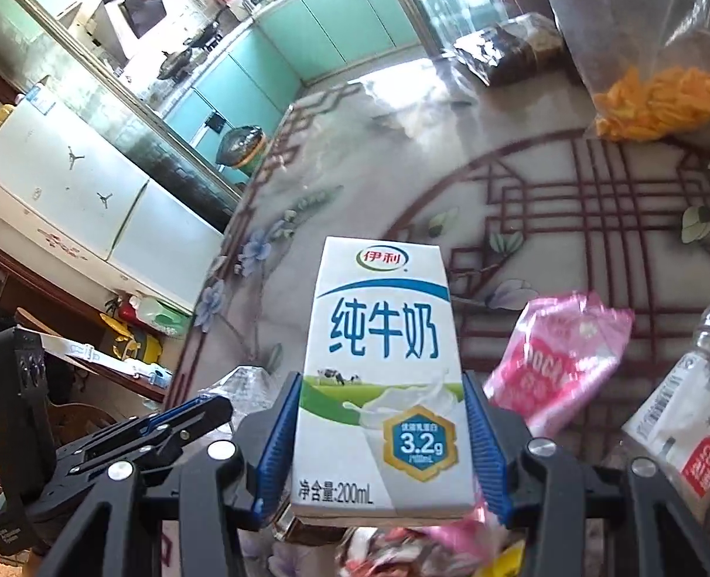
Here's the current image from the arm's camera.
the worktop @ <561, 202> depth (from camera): 23.8 cm
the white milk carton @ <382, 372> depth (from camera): 10.9 cm
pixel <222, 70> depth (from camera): 188.7 cm
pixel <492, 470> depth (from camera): 7.6 cm
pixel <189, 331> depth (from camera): 41.9 cm
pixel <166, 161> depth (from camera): 164.5 cm
